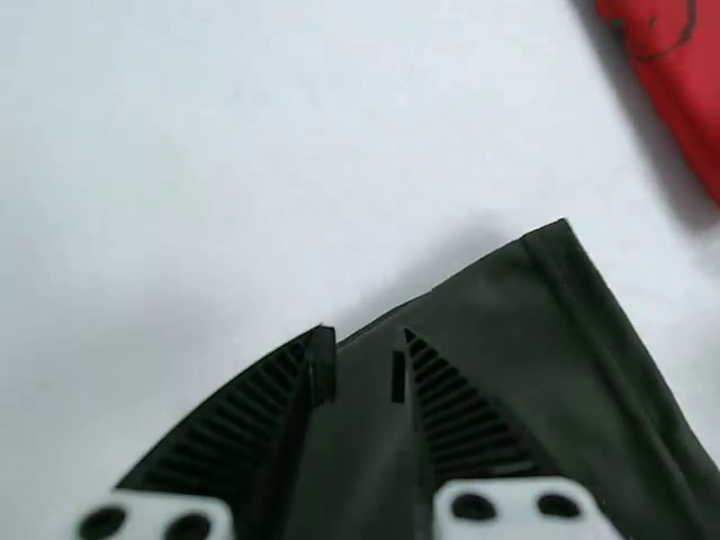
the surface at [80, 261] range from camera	24 centimeters.
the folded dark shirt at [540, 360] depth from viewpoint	21 centimeters.
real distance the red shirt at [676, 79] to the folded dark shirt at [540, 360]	13 centimeters.
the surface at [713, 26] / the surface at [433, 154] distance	13 centimeters.
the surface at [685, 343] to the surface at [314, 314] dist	16 centimeters.
